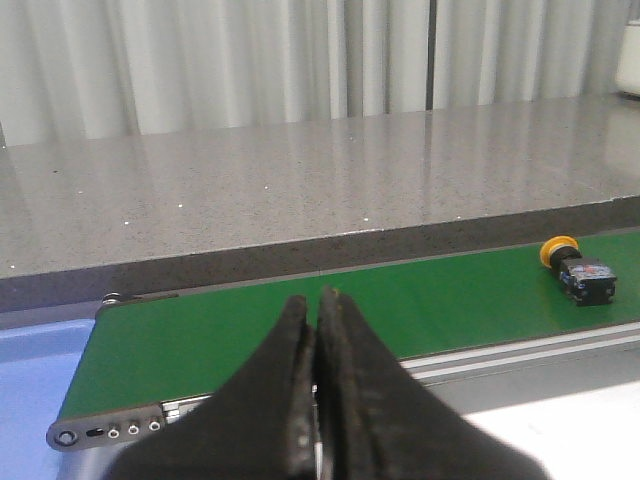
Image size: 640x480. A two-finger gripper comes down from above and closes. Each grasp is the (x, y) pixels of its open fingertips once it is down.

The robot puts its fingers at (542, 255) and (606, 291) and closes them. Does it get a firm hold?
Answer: No

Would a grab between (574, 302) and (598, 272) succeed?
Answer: Yes

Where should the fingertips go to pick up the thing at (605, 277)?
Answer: [[545, 285], [620, 281]]

